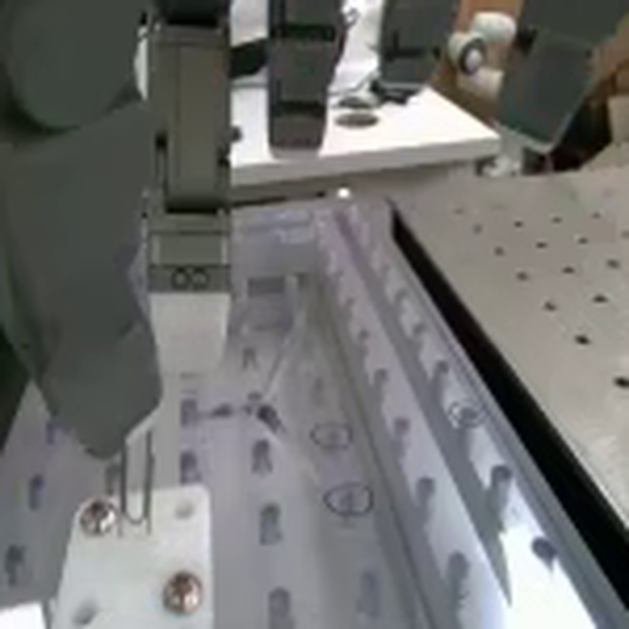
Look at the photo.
<question>I'd like the distance from the camera to point [396, 132].</question>
<answer>71.6 cm</answer>
<question>I need the actual distance from point [396, 132] to point [52, 618], not the on-screen one.</question>
<answer>64.0 cm</answer>
<question>Guess how far point [580, 203] is from the lens.</question>
<answer>35.5 cm</answer>
<question>i need the depth for point [379, 283]</question>
<answer>28.5 cm</answer>
<question>Report the point-to-point distance between point [94, 618] and point [580, 203].</question>
<answer>32.3 cm</answer>
<question>What's the distance between point [379, 283] and point [64, 446]?</question>
<answer>15.4 cm</answer>
